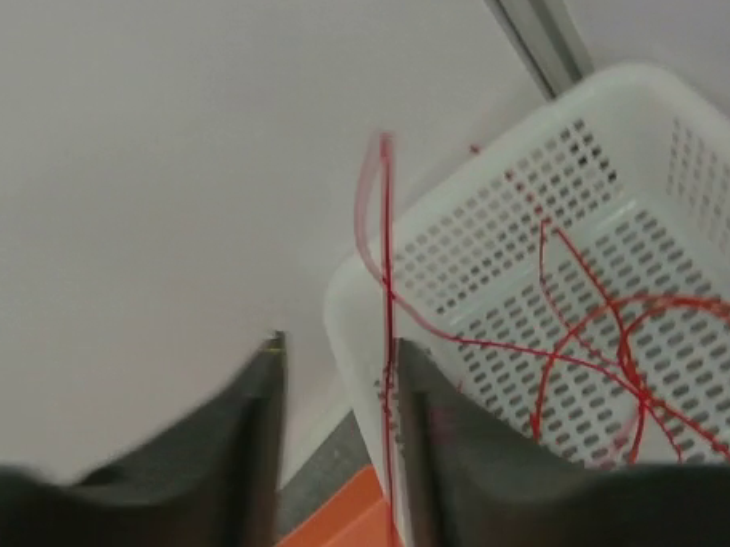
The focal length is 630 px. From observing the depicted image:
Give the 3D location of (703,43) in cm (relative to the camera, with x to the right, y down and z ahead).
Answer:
(16.4, -11.2, 30.4)

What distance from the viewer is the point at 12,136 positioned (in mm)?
276

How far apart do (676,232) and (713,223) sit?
0.038 metres

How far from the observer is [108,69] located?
11.11 inches

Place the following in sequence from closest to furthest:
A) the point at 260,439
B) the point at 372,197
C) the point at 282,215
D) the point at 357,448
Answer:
the point at 260,439
the point at 282,215
the point at 372,197
the point at 357,448

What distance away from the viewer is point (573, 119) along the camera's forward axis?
0.391 m

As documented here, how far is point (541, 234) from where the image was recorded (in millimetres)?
455

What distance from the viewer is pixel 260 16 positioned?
0.307m

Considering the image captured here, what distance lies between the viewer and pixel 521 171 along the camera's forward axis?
412 mm

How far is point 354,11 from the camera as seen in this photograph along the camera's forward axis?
335 mm

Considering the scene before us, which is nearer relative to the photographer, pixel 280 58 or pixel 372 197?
pixel 280 58

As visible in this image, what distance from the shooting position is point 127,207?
0.329 meters

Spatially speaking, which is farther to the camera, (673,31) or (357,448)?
(357,448)

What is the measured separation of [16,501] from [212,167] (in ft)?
1.066

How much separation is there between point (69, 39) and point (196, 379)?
0.809 feet

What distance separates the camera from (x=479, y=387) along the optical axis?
46.4cm

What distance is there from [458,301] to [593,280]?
9.9 cm

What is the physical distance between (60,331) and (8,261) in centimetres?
5.8

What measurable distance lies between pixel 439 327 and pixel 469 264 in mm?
58

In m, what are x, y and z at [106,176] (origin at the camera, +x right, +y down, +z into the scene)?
(-0.131, -0.049, 0.313)

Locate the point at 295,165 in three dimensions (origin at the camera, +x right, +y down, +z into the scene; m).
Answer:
(-0.042, -0.065, 0.375)

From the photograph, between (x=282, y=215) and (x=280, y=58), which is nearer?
(x=280, y=58)

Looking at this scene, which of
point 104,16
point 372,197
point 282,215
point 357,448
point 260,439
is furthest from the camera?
point 357,448
